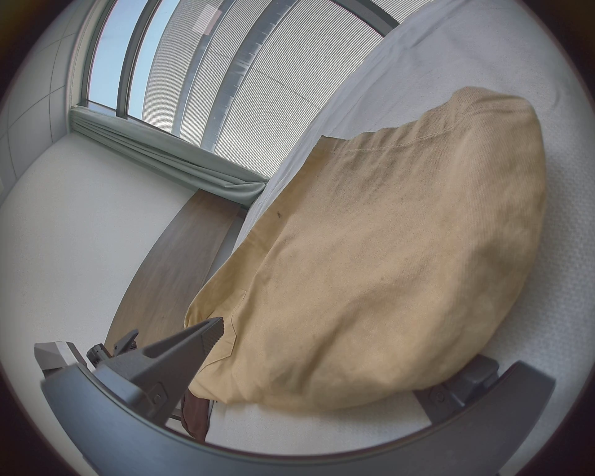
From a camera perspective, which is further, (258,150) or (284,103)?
(258,150)

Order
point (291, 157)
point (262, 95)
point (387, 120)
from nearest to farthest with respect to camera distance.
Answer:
point (387, 120) → point (291, 157) → point (262, 95)

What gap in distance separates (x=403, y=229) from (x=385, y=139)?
0.085 m

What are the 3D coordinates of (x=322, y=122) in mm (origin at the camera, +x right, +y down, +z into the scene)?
(82, -372, 446)

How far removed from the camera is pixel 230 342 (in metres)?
0.174

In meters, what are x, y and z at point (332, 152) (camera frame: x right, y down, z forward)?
(0.047, -0.114, 0.194)

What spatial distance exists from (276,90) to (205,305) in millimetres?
1159

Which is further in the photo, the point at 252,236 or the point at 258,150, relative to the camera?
the point at 258,150

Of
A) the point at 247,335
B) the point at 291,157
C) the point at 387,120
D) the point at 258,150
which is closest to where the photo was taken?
the point at 387,120

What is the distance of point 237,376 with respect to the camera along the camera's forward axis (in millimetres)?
127

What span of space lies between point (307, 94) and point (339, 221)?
1.082 meters

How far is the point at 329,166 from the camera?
189mm

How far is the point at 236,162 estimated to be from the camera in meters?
1.104

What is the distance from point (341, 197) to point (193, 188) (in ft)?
4.695

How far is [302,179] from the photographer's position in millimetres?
226

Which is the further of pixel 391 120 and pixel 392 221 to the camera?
pixel 391 120

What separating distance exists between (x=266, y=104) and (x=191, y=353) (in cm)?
122.4

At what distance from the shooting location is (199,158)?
3.207 feet

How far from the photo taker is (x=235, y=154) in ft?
3.524

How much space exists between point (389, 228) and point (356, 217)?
0.034 metres

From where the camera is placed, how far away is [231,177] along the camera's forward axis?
1.099 m

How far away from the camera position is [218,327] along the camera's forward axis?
0.277 ft

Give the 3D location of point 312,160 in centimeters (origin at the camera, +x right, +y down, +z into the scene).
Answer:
(2.3, -11.2, 21.4)
